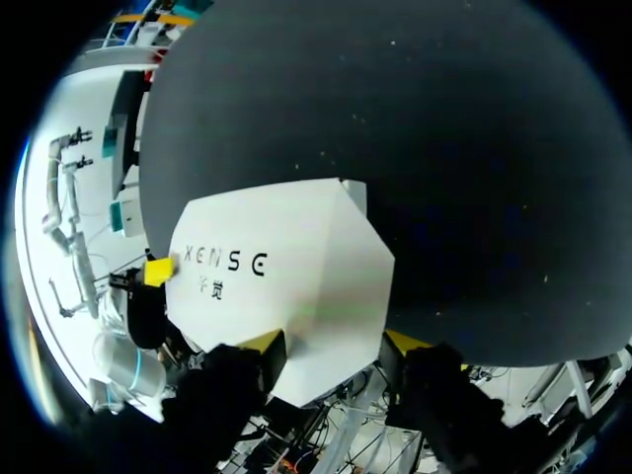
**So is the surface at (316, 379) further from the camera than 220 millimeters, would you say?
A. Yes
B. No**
B

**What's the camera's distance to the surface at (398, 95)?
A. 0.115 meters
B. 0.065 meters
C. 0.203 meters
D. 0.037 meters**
A

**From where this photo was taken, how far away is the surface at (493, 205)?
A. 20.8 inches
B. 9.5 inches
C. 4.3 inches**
C

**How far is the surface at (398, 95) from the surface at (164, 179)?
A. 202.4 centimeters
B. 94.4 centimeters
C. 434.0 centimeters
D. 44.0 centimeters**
D

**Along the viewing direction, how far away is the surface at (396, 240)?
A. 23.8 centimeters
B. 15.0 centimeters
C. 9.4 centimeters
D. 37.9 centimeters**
B

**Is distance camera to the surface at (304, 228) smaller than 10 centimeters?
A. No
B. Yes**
A

